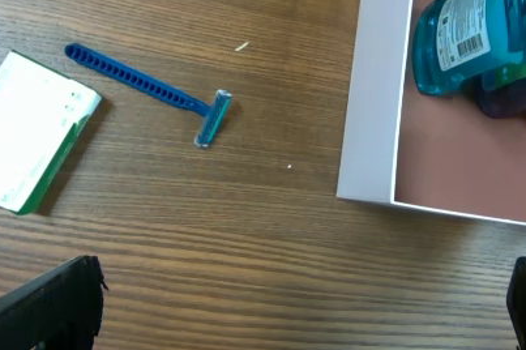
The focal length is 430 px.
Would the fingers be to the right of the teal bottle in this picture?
Nope.
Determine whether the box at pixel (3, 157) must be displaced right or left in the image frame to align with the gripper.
Right.
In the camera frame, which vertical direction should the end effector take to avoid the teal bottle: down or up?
Down.
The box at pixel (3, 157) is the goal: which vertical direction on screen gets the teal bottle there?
Down.
